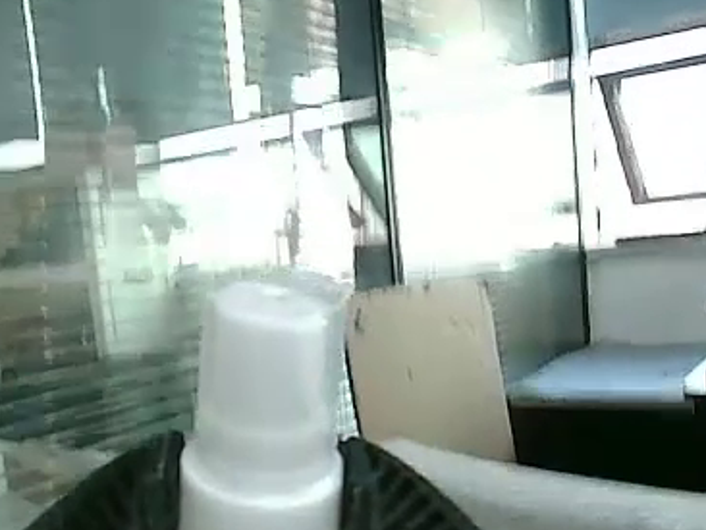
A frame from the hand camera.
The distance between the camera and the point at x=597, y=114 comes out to 8.1 ft.
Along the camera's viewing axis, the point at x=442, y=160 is 5.7 ft out.
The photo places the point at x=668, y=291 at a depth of 7.7 ft.
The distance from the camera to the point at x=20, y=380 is 2.7 ft.
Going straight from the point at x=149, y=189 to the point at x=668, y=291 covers 5.6 ft.
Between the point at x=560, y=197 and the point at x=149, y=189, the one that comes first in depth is the point at x=149, y=189.
